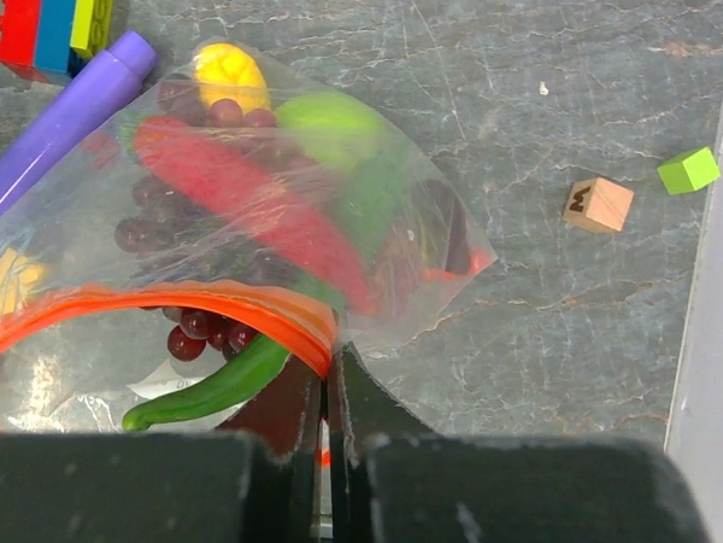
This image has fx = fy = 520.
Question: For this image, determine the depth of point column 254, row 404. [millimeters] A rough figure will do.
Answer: Measured from the camera, point column 254, row 404 is 90 millimetres away.

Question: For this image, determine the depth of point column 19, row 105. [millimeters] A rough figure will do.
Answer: Measured from the camera, point column 19, row 105 is 318 millimetres away.

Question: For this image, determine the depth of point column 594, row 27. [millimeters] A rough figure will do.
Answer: Measured from the camera, point column 594, row 27 is 396 millimetres away.

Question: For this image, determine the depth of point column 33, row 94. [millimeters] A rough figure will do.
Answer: Measured from the camera, point column 33, row 94 is 320 millimetres away.

